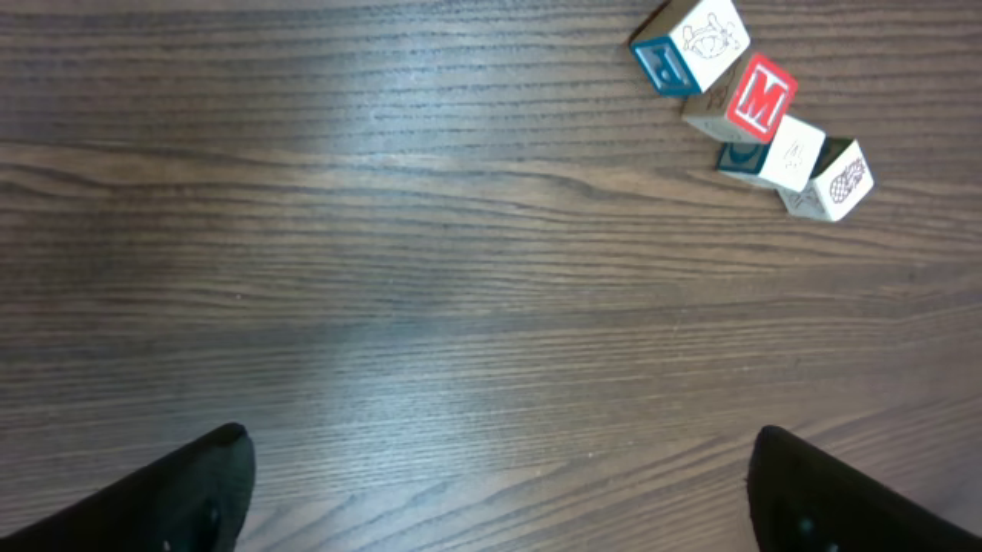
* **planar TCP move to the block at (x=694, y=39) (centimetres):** 8 to the right, 7 up
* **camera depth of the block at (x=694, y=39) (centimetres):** 20
